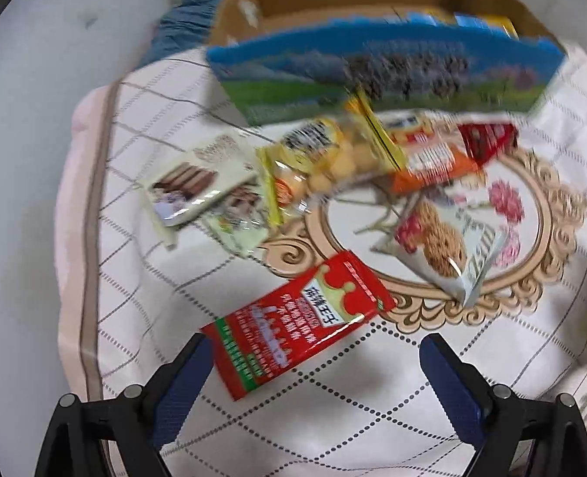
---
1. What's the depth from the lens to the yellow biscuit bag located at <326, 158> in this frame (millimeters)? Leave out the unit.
206
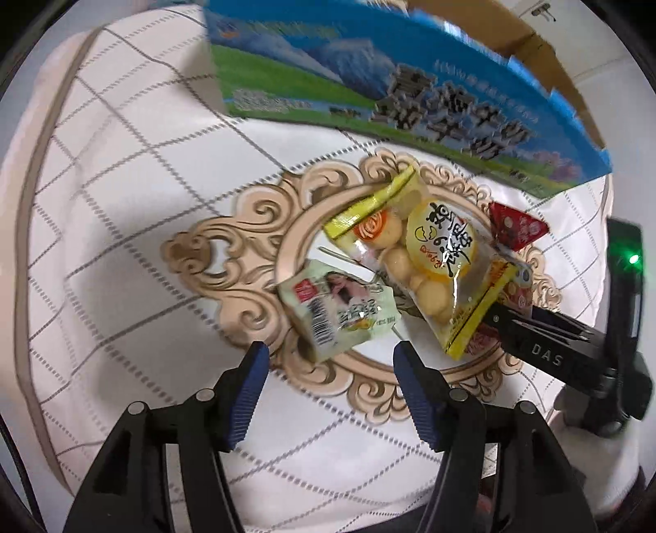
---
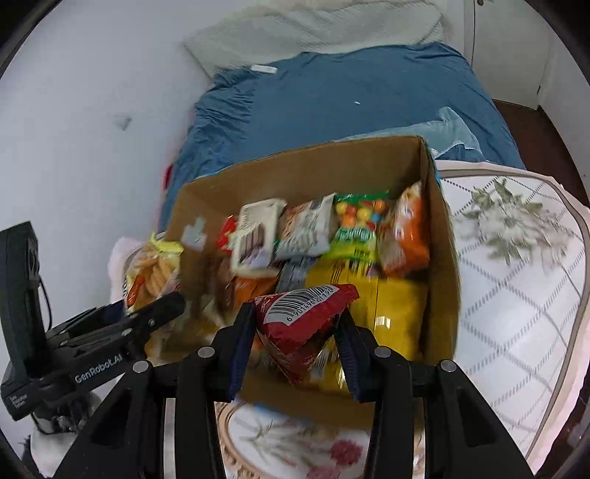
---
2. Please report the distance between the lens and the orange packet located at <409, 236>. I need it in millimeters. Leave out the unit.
195
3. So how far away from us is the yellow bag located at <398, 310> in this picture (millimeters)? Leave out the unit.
205
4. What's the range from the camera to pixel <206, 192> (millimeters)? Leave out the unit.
332
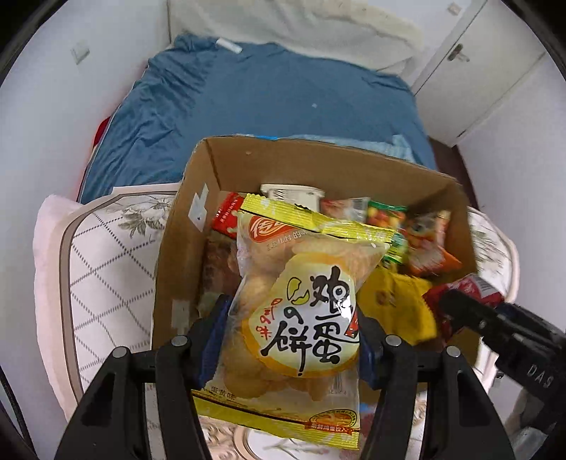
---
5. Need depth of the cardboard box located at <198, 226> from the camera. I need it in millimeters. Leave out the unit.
236
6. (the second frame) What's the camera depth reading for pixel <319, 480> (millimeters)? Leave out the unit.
135
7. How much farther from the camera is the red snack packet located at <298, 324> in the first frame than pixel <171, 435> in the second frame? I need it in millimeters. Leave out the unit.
123
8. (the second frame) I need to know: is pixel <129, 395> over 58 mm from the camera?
yes
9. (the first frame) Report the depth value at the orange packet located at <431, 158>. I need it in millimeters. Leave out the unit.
188
